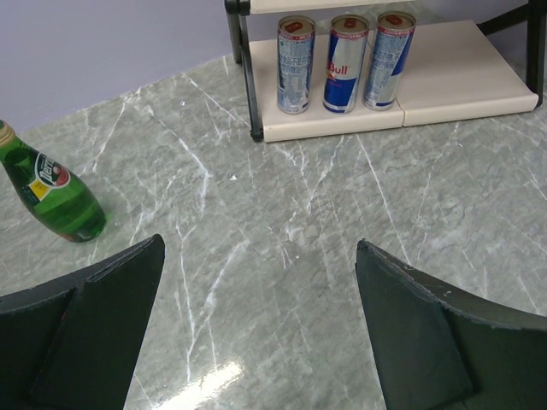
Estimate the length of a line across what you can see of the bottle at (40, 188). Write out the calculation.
Real size ≈ 6.1 cm
Opposite edges: (26, 207), (60, 164)
Size in pixels = √((60 - 26)² + (207 - 164)²) = 55 px
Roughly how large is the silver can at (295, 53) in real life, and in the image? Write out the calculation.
Real size ≈ 13.9 cm
Opposite edges: (295, 114), (296, 15)
Size in pixels = √((296 - 295)² + (114 - 15)²) = 99 px
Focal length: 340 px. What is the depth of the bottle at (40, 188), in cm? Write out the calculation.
Depth = focal length · real size / size in pixels = 340 · 6.1 / 55 = 37.7 cm
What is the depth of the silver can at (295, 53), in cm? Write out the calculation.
Depth = focal length · real size / size in pixels = 340 · 13.9 / 99 = 47.7 cm
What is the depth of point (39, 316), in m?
0.07
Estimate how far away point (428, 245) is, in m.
0.44
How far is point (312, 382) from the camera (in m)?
0.36
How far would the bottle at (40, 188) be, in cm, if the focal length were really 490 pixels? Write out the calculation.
Depth = focal length · real size / size in pixels = 490 · 6.1 / 55 = 54.3 cm
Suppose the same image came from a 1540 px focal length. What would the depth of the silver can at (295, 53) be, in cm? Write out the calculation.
Depth = focal length · real size / size in pixels = 1540 · 13.9 / 99 = 216.2 cm
